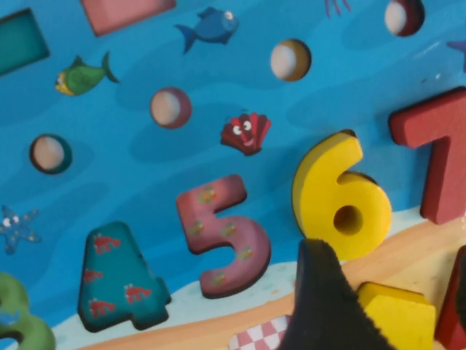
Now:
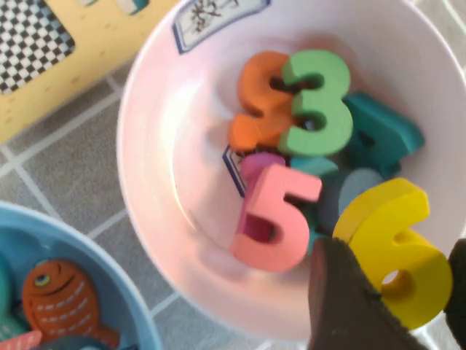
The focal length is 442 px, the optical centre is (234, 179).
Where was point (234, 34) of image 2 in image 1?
out of view
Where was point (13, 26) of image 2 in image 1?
out of view
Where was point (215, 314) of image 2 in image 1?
out of view
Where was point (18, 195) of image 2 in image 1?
out of view
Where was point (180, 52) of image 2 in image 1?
out of view
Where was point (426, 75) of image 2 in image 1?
out of view
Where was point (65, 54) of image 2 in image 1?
out of view
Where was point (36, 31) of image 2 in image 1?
out of view
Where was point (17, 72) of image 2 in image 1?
out of view
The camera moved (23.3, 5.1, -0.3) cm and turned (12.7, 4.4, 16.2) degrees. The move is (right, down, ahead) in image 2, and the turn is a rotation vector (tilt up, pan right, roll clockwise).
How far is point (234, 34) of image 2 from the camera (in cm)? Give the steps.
Same point in image 1: out of view, so can't triangulate
Depth ≈ 15.9 cm
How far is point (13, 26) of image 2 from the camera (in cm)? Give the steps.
Same point in image 1: out of view, so can't triangulate
Depth ≈ 16.5 cm
